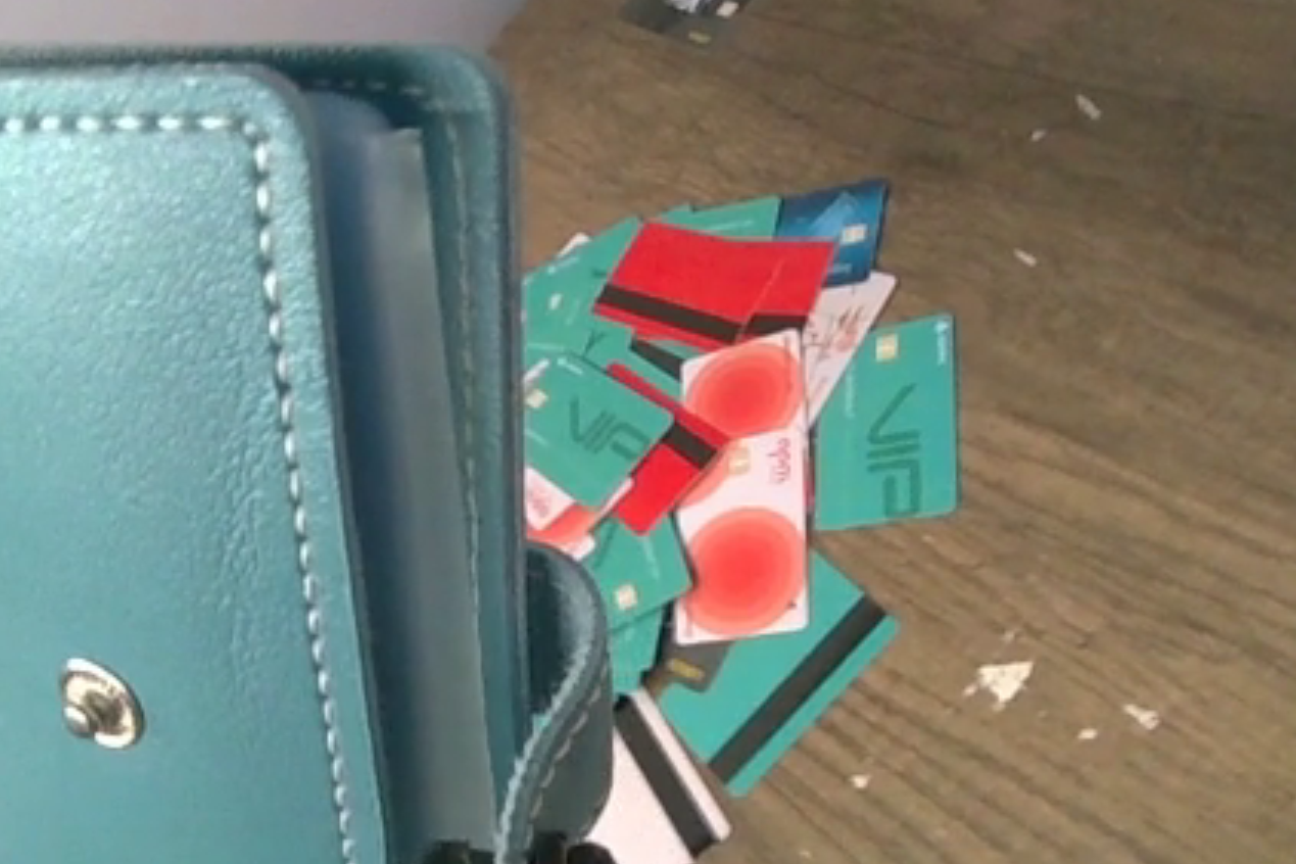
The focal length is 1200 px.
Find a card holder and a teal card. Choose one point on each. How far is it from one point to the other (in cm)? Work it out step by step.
Card holder: at (50, 295), depth ~ 8.7 cm
Teal card: at (886, 433), depth ~ 45.7 cm
Difference in the image plane ~ 18.2 cm
Depth difference = 45.7 - 8.7 = 37.0 cm
Distance = sqrt(difference in the image plane**2 + depth difference**2) = sqrt(18.2**2 + 37.0**2) = 41.2 cm
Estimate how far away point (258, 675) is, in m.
0.10
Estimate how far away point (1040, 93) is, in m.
0.48
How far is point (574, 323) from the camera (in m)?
0.58
